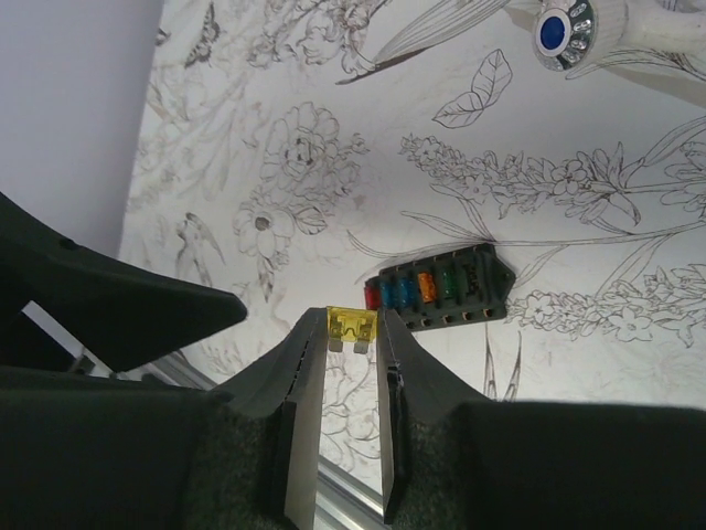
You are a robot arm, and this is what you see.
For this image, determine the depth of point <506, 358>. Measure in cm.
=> 28.8 cm
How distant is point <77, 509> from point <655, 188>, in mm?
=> 292 mm
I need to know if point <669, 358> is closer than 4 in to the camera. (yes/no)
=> no
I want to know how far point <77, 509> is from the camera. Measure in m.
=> 0.029 m
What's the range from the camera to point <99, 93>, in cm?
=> 61.9 cm
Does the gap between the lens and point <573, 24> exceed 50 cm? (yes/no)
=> no
